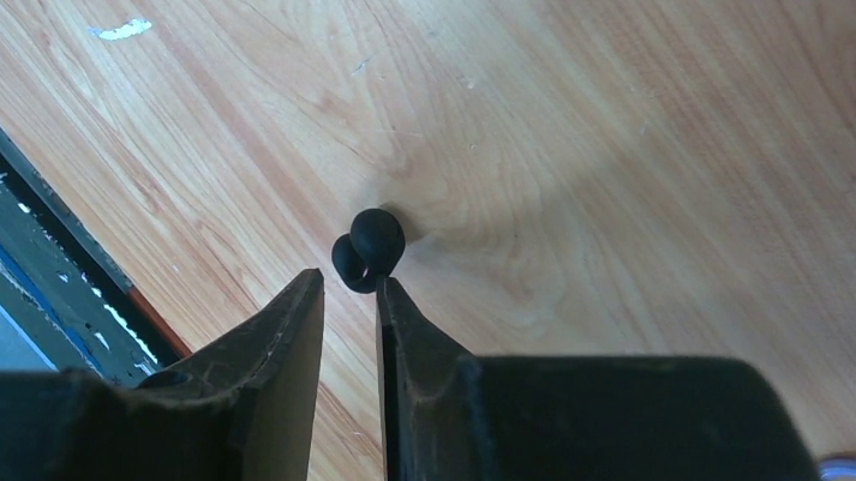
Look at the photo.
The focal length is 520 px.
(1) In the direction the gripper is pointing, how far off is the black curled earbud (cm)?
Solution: around 0.9 centimetres
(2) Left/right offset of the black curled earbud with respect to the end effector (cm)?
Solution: right 0.6 centimetres
